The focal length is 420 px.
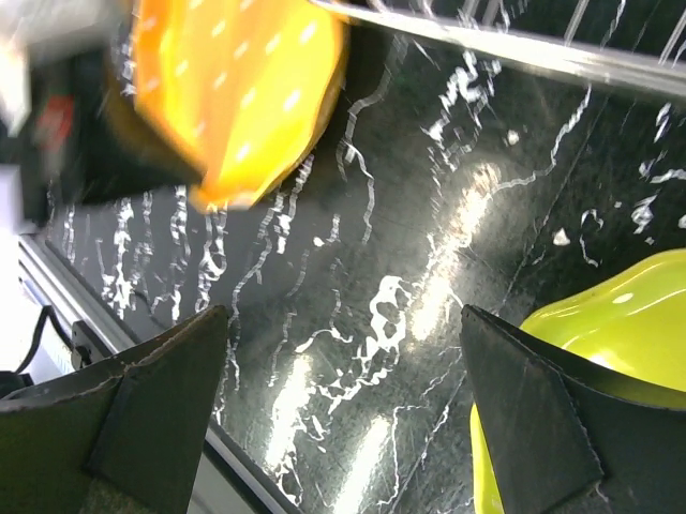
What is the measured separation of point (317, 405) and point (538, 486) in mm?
206

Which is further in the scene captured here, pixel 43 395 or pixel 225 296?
pixel 225 296

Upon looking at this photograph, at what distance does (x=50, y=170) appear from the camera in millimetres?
186

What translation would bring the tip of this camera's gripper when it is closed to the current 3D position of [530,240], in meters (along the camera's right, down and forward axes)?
(0.083, -0.029, 0.037)

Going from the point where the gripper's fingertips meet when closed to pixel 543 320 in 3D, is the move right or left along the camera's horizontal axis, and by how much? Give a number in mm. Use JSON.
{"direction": "right", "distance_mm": 80}

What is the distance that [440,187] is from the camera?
8.20 inches

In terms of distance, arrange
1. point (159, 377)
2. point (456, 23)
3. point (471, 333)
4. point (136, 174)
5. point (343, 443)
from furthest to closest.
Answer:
point (343, 443) → point (136, 174) → point (456, 23) → point (471, 333) → point (159, 377)

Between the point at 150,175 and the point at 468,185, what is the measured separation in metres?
0.178

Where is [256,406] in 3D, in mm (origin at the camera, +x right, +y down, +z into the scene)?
(-70, 111, 321)

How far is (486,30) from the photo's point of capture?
0.606 ft

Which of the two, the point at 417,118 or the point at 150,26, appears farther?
the point at 150,26

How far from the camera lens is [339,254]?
25.2 centimetres

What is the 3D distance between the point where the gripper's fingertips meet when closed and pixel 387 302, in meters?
0.091

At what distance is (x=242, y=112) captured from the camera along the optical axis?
0.883 feet

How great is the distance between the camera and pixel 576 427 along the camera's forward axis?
75 millimetres

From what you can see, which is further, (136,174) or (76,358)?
(76,358)

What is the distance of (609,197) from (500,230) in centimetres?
4.5

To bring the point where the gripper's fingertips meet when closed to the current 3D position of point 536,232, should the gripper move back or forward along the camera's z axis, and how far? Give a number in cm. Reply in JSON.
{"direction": "forward", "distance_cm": 3.5}

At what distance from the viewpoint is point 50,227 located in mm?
523

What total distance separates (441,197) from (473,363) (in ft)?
0.321

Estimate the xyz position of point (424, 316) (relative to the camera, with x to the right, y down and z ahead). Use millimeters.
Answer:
(41, 29, 223)

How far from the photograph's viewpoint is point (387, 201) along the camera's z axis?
228mm

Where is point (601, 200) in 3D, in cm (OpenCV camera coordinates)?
(10.2, -2.4, 16.7)

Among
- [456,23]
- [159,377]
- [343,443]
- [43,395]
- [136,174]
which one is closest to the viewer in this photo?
[43,395]

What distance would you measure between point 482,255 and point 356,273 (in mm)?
76

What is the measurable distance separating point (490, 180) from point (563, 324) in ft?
0.234

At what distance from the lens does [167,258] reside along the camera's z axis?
36.9 cm
